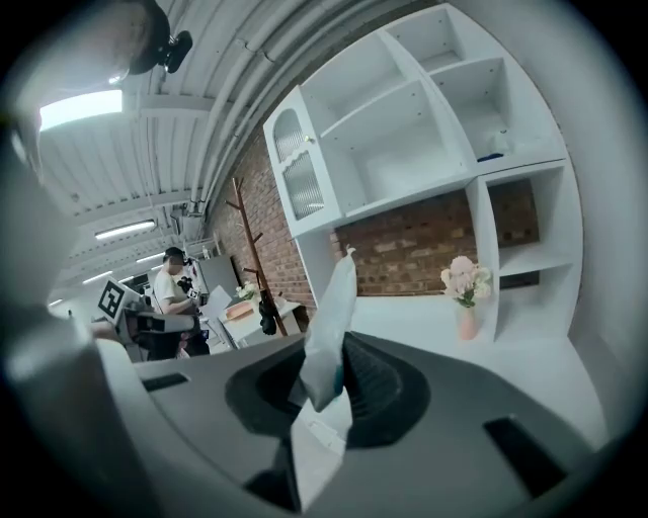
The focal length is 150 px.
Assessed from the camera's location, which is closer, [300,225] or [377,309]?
[300,225]

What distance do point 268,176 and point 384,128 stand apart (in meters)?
1.054

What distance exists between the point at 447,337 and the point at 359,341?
0.584 m

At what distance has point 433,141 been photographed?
43.3cm

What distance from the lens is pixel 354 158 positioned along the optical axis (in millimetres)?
645

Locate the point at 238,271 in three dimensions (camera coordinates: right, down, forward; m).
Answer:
(-1.500, 0.236, 2.345)

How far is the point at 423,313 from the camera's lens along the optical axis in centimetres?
61.5

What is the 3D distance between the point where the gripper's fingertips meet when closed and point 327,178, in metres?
0.507

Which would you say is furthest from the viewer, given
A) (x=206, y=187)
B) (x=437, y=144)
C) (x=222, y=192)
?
(x=222, y=192)

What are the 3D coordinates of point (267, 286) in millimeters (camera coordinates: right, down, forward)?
(-351, 171, 849)

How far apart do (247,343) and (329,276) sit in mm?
803

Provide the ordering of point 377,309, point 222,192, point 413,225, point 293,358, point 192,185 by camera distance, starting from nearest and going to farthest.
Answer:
point 293,358, point 413,225, point 377,309, point 192,185, point 222,192

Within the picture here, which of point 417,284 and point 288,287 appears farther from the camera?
point 288,287

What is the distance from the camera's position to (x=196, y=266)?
1904mm

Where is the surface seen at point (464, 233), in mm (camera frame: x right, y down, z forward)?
(577, -104, 519)

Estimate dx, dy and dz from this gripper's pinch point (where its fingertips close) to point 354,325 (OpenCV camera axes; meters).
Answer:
(0.143, 0.291, 0.627)

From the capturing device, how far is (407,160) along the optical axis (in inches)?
20.54

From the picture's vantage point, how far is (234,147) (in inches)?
54.46

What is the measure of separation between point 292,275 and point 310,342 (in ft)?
4.284

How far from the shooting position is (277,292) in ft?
5.336

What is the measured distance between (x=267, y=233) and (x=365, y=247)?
1.004 meters

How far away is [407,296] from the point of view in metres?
0.681

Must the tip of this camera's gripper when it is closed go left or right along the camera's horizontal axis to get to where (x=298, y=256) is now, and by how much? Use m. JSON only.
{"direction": "left", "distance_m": 0.235}

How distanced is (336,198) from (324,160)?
0.491ft

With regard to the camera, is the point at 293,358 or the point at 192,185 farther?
the point at 192,185

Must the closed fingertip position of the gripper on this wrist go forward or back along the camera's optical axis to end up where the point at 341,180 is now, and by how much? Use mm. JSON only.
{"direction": "forward", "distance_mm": 433}

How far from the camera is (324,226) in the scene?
0.610m
